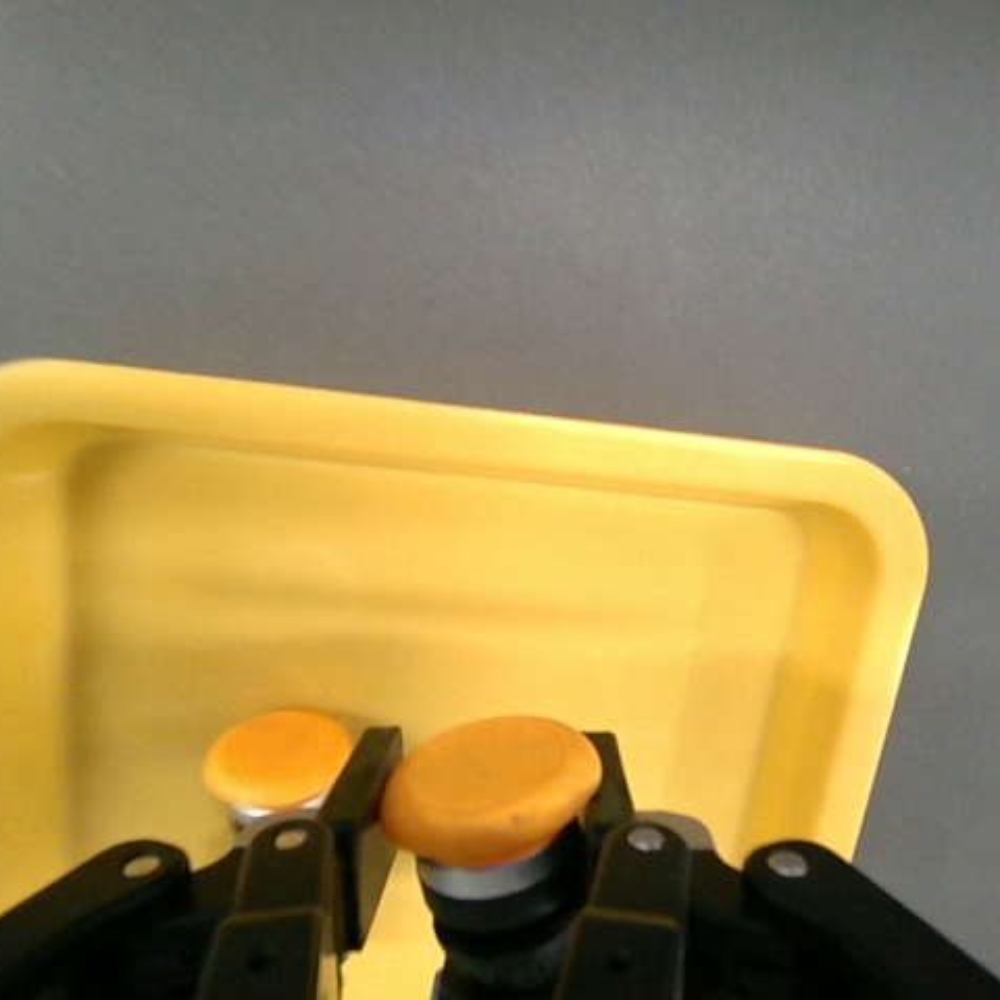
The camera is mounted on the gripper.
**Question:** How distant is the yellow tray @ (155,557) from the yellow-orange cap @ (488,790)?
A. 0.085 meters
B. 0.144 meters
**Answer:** B

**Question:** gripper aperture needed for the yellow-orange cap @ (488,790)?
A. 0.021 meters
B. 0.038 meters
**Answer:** B

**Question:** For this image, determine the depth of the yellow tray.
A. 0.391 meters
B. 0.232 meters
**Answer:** B

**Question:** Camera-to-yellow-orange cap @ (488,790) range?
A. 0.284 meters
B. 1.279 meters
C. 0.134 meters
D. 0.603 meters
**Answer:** C

